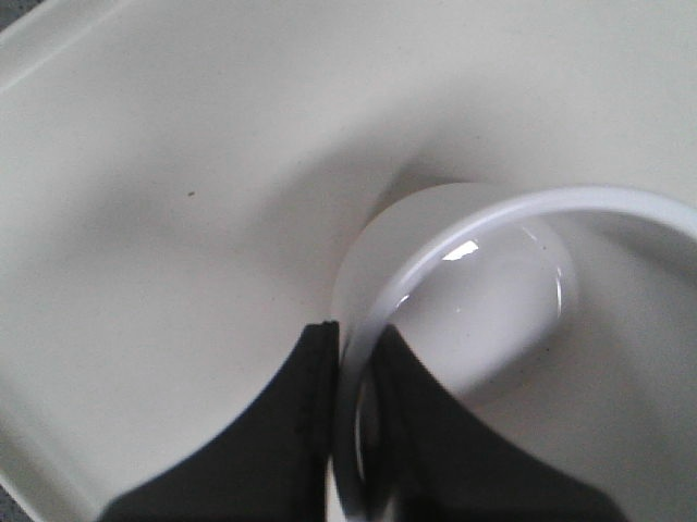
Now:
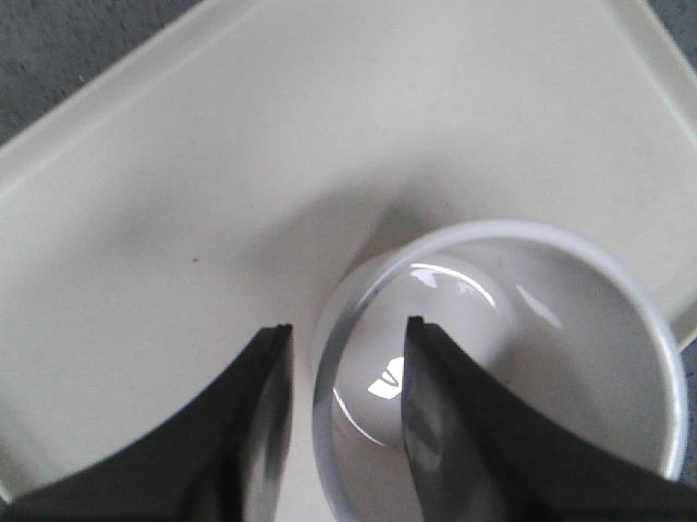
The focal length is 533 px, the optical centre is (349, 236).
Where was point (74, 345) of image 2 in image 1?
[47, 286]
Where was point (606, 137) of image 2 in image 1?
[662, 57]
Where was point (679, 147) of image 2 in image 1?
out of view
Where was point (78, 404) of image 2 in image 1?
[54, 352]
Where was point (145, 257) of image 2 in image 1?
[126, 187]
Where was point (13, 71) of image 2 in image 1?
out of view
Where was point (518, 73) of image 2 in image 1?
out of view
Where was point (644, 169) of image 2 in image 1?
out of view
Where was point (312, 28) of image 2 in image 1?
out of view
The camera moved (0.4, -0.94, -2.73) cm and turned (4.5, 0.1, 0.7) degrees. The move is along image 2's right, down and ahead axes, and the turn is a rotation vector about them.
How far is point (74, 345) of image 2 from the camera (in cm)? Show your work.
Same point in image 1: (47, 286)
Lens distortion: small
Without the rotation = (47, 286) rotated by (-4.5, -0.1, -0.7) degrees = (43, 332)
Shift in x = 43 - 74 = -31 px
Pixels from centre = 43 - 349 = -306 px
Depth = (focal length * move right - pixels from centre * move ahead) / shift = (533 * 0.4 - (-306) * (-2.73)) / (-31) = (213.2 - 835.38) / (-31) = -622.18 / (-31) = 20.1 cm
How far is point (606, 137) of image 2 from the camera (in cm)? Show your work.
Same point in image 1: (662, 57)
Lens distortion: small
Without the rotation = (662, 57) rotated by (-4.5, -0.1, -0.7) degrees = (652, 99)
Shift in x = 652 - 606 = 46 px
Pixels from centre = 652 - 349 = 303 px
Depth = (focal length * move right - pixels from centre * move ahead) / shift = (533 * 0.4 - 303 * (-2.73)) / 46 = (213.2 - (-827.19)) / 46 = 1040.39 / 46 = 22.6 cm
